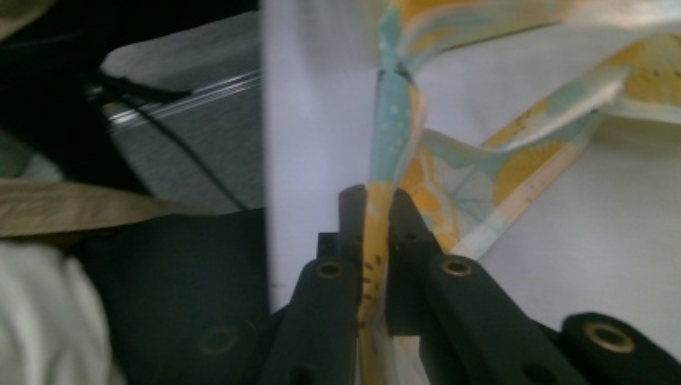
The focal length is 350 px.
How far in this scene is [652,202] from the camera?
0.125 meters

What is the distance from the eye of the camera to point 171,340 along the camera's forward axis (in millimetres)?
241

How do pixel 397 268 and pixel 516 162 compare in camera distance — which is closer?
pixel 397 268

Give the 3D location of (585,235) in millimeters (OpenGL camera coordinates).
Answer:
(89, -16, -126)

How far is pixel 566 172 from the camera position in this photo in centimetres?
12.9

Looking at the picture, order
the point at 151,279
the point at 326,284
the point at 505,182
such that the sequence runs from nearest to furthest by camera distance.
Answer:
the point at 326,284
the point at 505,182
the point at 151,279

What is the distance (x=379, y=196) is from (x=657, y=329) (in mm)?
94

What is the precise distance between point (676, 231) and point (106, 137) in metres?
0.410

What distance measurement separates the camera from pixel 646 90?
0.458ft

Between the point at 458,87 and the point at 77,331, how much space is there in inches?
10.92

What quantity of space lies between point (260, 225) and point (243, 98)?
0.932 metres

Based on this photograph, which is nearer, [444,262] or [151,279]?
[444,262]

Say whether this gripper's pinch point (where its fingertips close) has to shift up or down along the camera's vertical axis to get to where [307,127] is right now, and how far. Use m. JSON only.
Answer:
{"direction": "up", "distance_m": 0.041}

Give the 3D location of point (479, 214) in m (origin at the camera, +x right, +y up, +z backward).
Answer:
(0.052, -0.008, -0.129)

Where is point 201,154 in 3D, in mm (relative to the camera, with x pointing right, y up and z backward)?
(-412, 111, -1039)

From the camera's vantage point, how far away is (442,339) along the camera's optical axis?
0.213 feet

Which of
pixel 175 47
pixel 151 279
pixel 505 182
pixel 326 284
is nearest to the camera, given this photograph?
pixel 326 284

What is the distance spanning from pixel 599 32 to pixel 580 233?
0.112 m

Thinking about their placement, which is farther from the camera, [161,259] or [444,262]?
[161,259]

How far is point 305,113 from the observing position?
0.192m

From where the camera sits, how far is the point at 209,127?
1.087m

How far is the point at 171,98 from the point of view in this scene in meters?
1.191

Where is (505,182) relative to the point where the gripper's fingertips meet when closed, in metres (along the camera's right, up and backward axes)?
(0.056, 0.010, -0.024)

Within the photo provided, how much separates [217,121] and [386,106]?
1064 millimetres

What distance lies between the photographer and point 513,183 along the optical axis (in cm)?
13.4

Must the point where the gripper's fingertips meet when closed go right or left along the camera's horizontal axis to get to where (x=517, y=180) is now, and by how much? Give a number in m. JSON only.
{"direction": "right", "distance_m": 0.060}

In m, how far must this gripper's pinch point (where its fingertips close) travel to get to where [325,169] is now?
0.062
